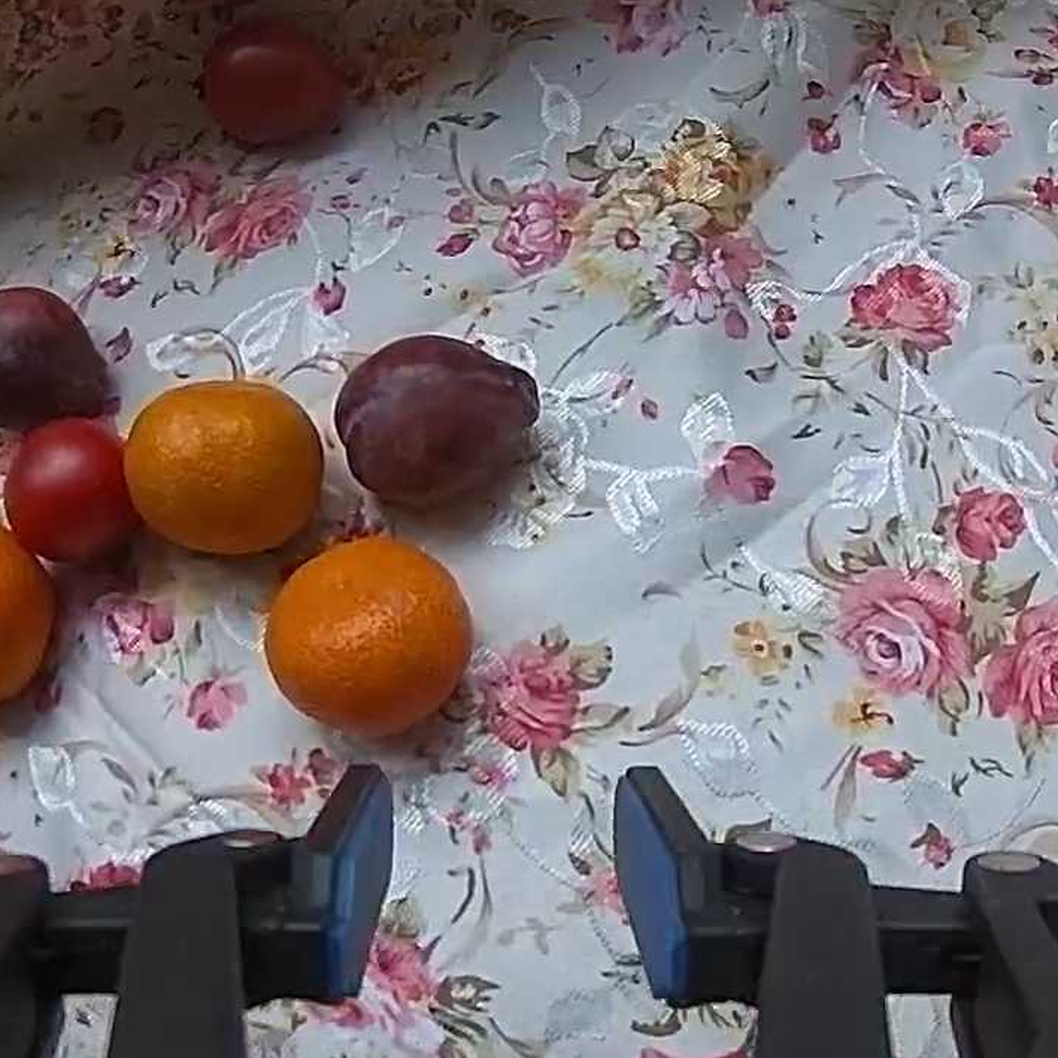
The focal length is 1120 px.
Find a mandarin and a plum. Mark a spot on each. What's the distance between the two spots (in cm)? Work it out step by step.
Mandarin: pixel (370, 636), depth ≈ 21.1 cm
Plum: pixel (429, 421), depth ≈ 22.9 cm
Offset across the image ≈ 4.4 cm
Depth offset = 22.9 − 21.1 = 1.8 cm
Distance = √(offset across the image² + depth offset²) = √(4.4² + 1.8²) = 4.8 cm
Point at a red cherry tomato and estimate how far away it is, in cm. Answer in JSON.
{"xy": [64, 494], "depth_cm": 23.9}
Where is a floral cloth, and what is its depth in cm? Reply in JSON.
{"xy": [1025, 97], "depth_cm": 26.7}
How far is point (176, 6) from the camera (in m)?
0.27
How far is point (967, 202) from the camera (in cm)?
25.8
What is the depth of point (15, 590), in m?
0.23
